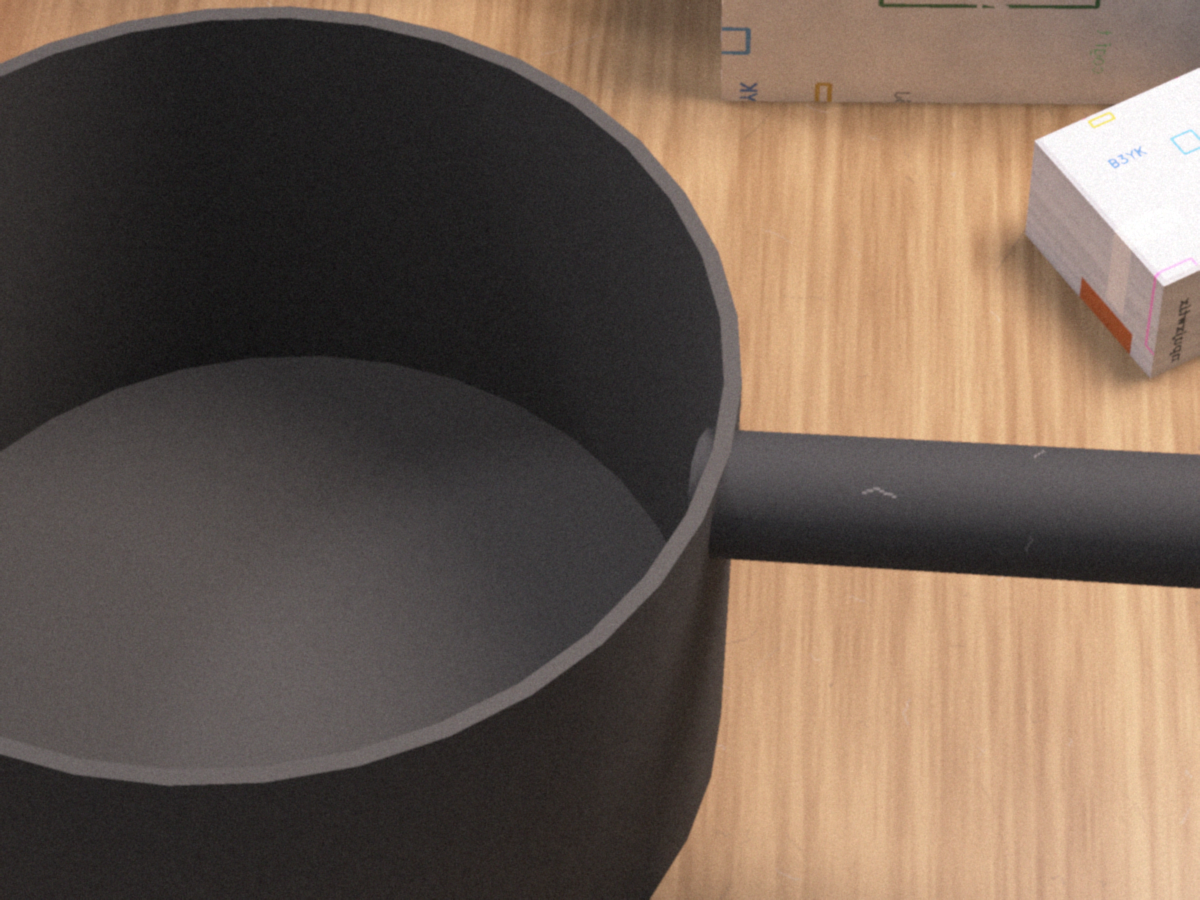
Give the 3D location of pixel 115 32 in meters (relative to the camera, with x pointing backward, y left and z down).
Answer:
(-0.710, 0.087, -0.075)

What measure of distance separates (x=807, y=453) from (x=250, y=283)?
161 millimetres

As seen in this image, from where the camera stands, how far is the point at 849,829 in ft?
2.339

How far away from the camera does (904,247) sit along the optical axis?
31.56 inches

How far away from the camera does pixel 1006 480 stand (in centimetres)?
63.1

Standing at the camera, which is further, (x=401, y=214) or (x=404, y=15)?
(x=404, y=15)

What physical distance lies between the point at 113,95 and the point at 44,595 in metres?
0.097

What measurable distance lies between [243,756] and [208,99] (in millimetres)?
121

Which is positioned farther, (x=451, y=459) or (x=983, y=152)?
(x=983, y=152)

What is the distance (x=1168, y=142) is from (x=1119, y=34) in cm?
3.9

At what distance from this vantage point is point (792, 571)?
750 millimetres

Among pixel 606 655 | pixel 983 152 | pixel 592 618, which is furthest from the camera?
pixel 983 152

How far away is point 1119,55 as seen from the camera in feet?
2.670

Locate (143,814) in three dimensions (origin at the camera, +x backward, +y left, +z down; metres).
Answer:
(-0.614, 0.071, 0.057)

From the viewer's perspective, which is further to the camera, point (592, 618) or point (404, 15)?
point (404, 15)

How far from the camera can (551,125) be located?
70.5cm

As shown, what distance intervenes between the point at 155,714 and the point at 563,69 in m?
0.184

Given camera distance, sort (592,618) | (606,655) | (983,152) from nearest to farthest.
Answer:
(606,655) → (592,618) → (983,152)

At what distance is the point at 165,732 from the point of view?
724 millimetres

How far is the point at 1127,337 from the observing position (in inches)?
30.69

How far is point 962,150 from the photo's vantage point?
0.818m

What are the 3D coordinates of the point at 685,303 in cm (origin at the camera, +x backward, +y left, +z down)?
(-69.1, -1.5, -2.6)

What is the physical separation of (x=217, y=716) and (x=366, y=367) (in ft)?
0.286
